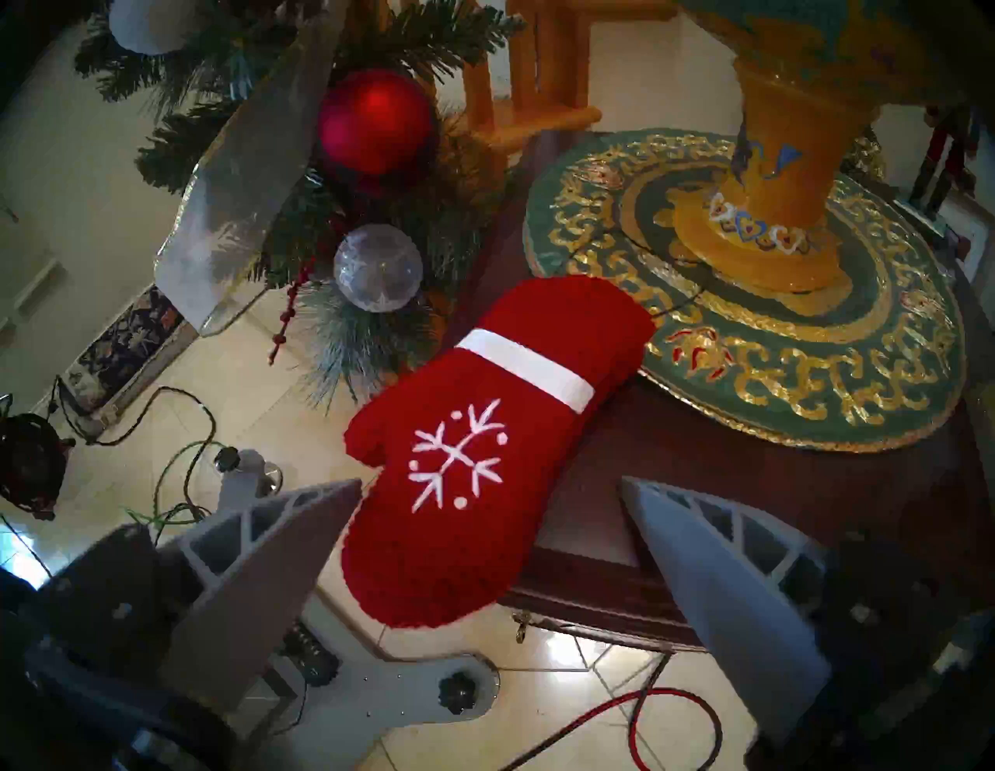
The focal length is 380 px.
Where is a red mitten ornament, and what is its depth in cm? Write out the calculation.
Location: (471, 440)
Opposite edges: (367, 613), (563, 277)
Size in the image = sqrt((563 - 367)^2 + (613 - 277)^2) = 389 px
Actual size: about 12.3 cm
Distance from the camera = focal length * actual size / size in the image = 380 * 12.3 / 389 = 12.0 cm
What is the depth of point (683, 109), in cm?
65.5
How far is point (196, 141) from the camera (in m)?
0.202
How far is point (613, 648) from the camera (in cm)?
62.9
